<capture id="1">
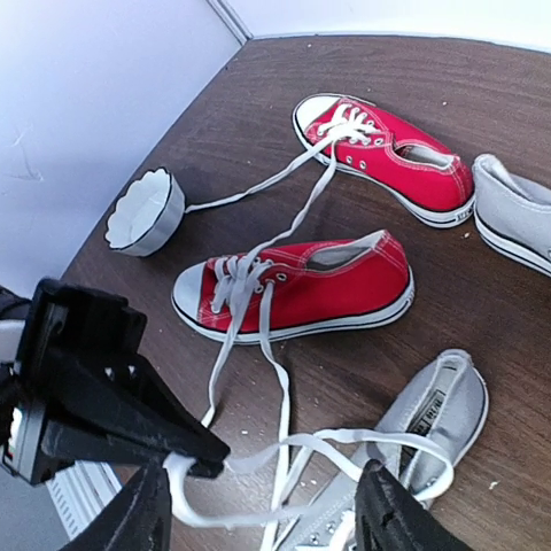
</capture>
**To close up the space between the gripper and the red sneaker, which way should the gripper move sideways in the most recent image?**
right

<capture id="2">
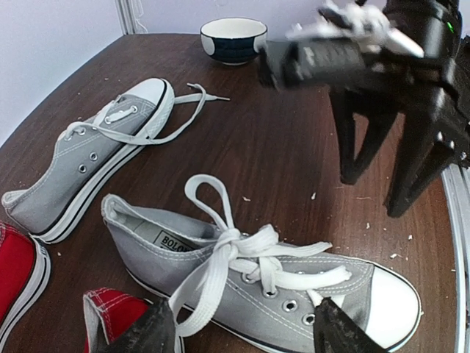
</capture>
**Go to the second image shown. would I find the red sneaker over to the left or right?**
left

